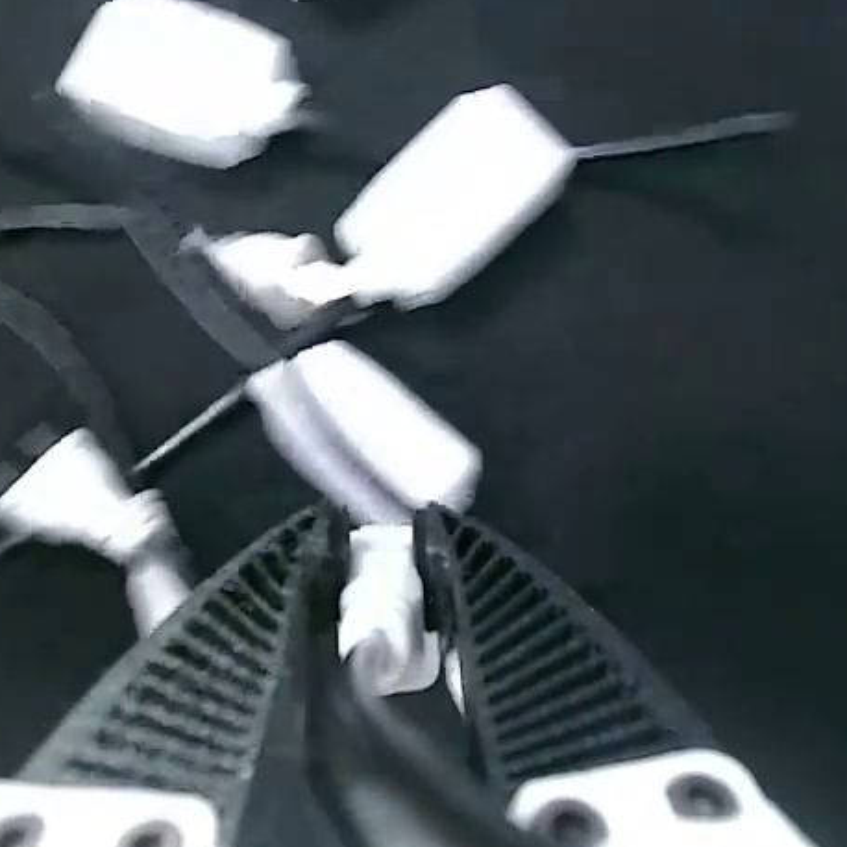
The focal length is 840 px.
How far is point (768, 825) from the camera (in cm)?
7.4
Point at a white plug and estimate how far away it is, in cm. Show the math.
Location: (180, 78)
Edge pixels: (78, 43), (298, 120)
Size in the image = sqrt((298 - 78)^2 + (120 - 43)^2) = 233 px
Physical size ≈ 6.1 cm
Depth = focal length * physical size / size in the image = 840 * 6.1 / 233 = 22.0 cm
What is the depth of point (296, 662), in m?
0.099
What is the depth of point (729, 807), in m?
0.078
